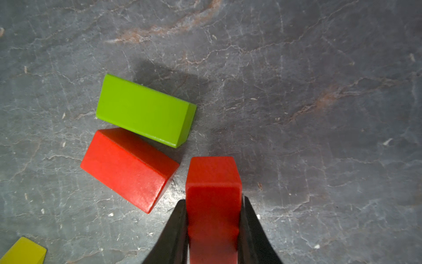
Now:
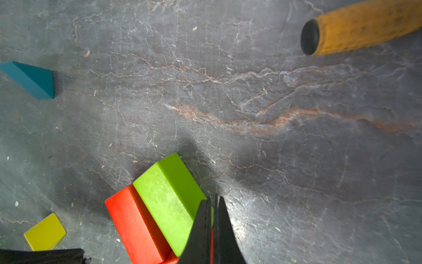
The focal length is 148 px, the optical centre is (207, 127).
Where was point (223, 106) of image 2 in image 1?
[162, 13]
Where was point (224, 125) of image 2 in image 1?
[170, 30]
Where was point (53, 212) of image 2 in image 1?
[21, 236]
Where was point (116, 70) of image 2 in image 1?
[41, 34]
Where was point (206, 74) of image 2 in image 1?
out of view
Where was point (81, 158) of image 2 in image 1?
[35, 150]
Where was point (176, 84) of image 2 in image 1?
[110, 16]
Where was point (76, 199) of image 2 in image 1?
[45, 202]
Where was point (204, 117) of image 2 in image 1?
[149, 33]
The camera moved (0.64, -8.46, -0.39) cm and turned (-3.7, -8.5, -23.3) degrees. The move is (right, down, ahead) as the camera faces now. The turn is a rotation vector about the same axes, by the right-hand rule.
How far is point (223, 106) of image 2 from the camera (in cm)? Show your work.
In image 1: (162, 13)
Lens distortion: small, but non-square pixels can throw off triangulation
Estimated depth: about 12.4 cm
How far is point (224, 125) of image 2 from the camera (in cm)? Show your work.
In image 1: (170, 30)
Lens distortion: small, but non-square pixels can throw off triangulation
Estimated depth: about 12.4 cm
